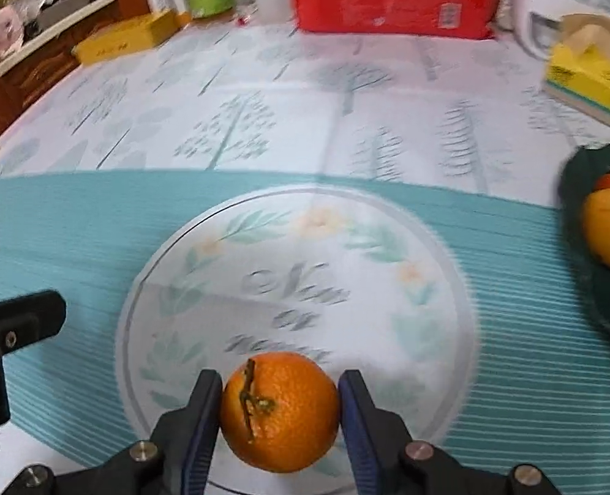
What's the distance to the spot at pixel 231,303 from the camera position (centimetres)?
Looks like 20.5 cm.

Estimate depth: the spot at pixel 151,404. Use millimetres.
Maybe 170 mm.

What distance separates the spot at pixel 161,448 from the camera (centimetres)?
It's about 7.4 cm away.

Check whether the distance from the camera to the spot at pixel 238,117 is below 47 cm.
Yes.

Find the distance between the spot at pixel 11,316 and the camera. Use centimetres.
Roughly 8.9 cm.

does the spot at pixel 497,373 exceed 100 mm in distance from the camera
Yes.

